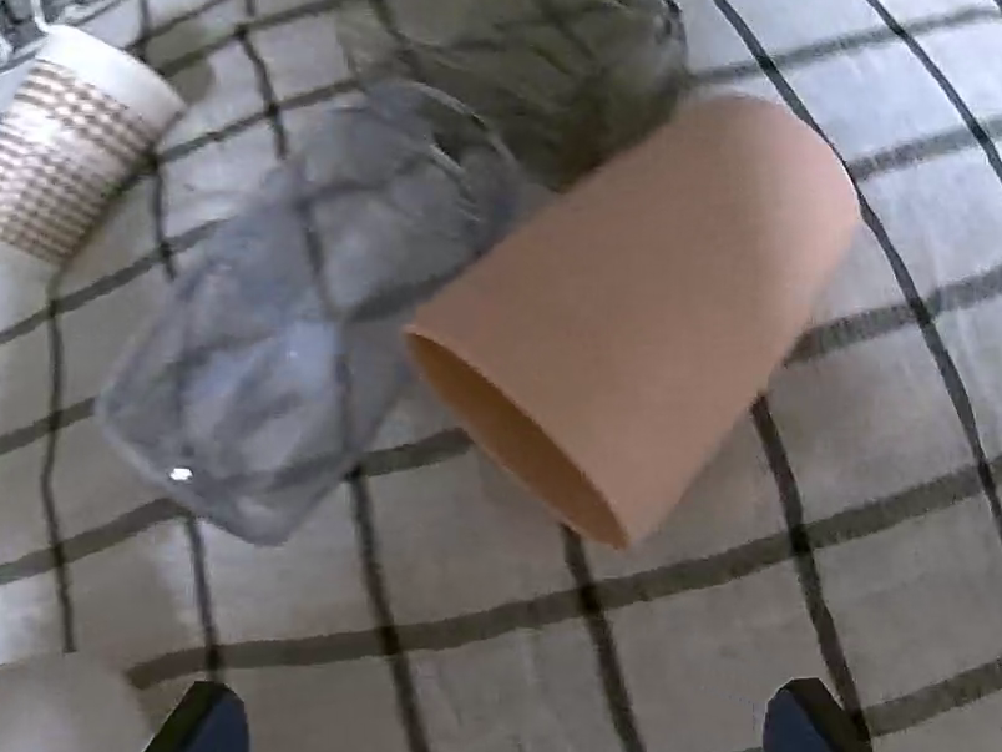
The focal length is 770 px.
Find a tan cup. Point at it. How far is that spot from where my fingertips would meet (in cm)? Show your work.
Where the fingertips would meet: pixel (510, 694), depth ≈ 12.9 cm
Tan cup: pixel (601, 354), depth ≈ 15.0 cm
Ahead = object depth - fingertip depth = 15.0 - 12.9 = 2.1 cm
Right of the fingertips ≈ 1.8 cm
Down from the fingertips ≈ -6.2 cm
Total distance = sqrt(ahead^2 + right^2 + down^2) = sqrt(2.1^2 + 1.8^2 + (-6.2)^2) = 6.8 cm
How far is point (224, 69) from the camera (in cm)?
28.9
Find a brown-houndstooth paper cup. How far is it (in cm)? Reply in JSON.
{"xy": [89, 112], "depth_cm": 23.6}
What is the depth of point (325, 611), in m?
0.22
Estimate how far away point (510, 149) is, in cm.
19.1
